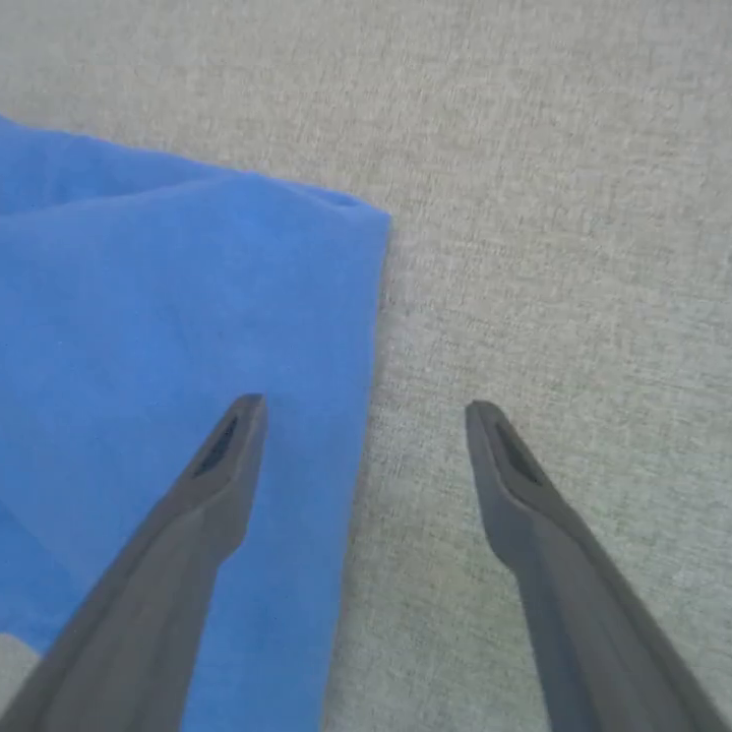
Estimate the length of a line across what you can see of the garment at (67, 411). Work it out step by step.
Physical span ≈ 15.9 cm
Opposite edges: (14, 634), (131, 149)
Span in pixels = √((131 - 14)² + (634 - 149)²) = 499 px
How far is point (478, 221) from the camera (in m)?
0.146
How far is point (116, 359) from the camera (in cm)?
14.0
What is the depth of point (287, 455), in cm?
13.4
